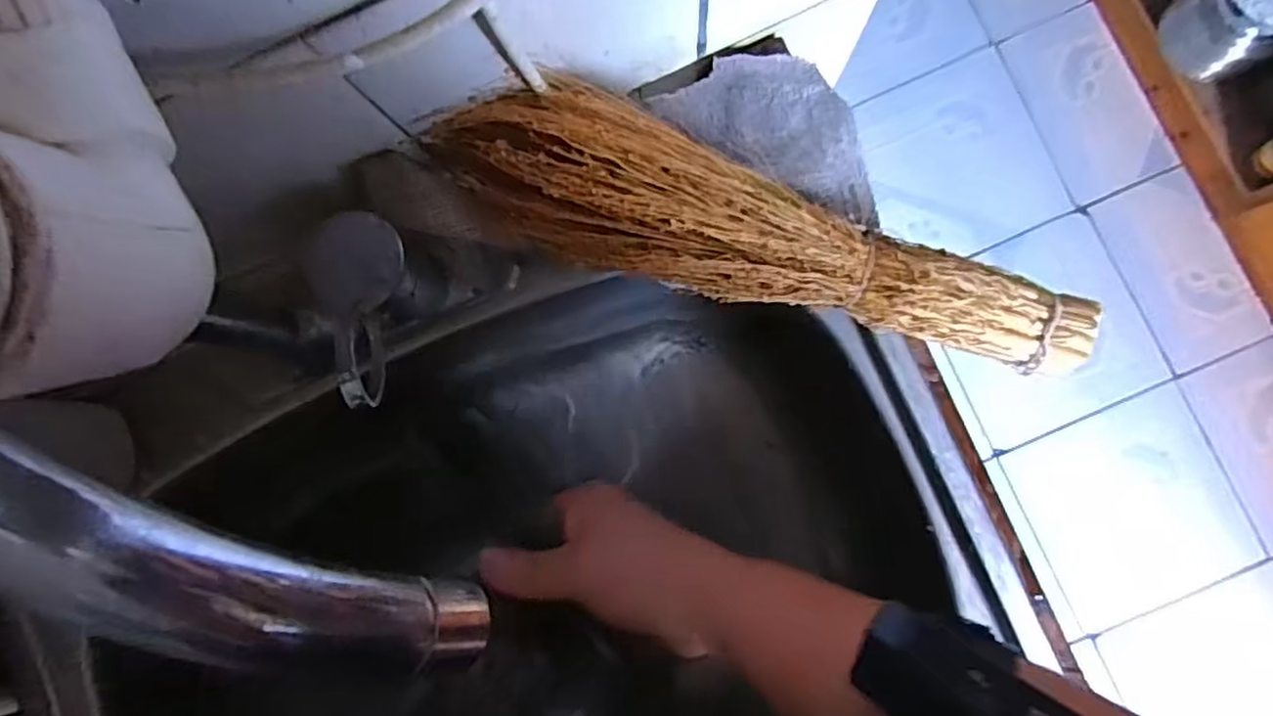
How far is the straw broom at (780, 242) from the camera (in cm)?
31.6
